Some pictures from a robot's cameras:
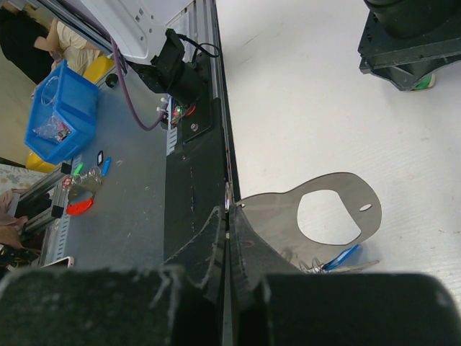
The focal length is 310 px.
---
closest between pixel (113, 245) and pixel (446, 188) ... pixel (446, 188)
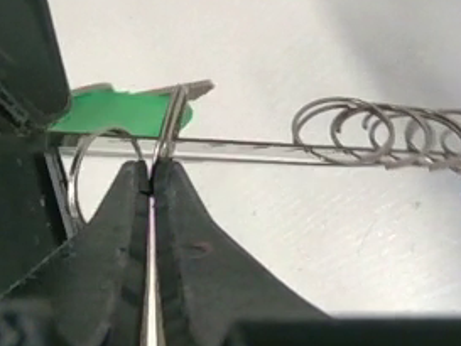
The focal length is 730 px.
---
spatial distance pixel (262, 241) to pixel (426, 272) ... 2.9 in
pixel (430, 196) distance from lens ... 11.4 in
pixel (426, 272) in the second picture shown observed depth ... 11.4 in
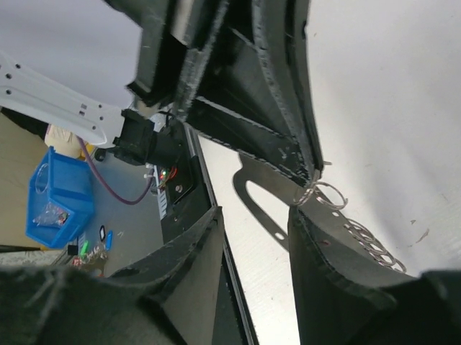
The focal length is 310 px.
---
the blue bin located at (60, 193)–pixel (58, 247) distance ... 6.7 in
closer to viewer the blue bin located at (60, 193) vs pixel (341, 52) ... pixel (341, 52)
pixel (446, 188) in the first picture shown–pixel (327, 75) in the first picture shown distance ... 8.2 in
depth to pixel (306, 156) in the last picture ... 6.2 in
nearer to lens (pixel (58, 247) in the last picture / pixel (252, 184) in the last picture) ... pixel (252, 184) in the last picture
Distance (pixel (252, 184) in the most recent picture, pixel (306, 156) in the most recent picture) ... 11.9 in
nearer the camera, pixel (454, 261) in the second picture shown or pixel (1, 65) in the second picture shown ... pixel (1, 65) in the second picture shown
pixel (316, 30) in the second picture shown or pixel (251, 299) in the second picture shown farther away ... pixel (316, 30) in the second picture shown
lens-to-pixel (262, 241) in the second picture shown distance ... 13.2 in
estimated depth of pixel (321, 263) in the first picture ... 12.7 in
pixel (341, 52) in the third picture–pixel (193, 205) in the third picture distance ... 13.2 in
